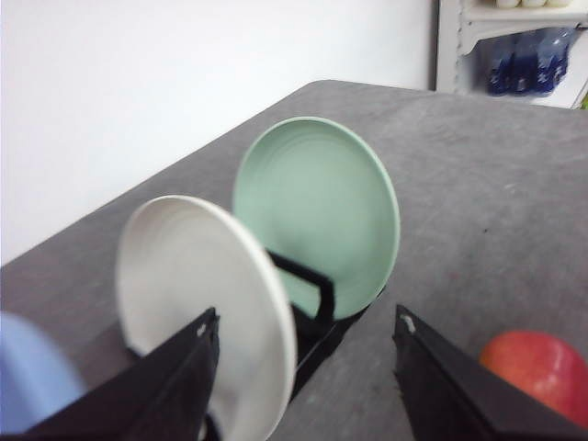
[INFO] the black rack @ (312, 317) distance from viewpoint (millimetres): 421
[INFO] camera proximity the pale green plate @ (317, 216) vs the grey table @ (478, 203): pale green plate
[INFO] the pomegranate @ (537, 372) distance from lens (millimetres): 298
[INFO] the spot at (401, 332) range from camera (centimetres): 11
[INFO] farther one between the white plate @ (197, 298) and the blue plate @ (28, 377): white plate
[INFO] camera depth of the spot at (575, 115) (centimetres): 73
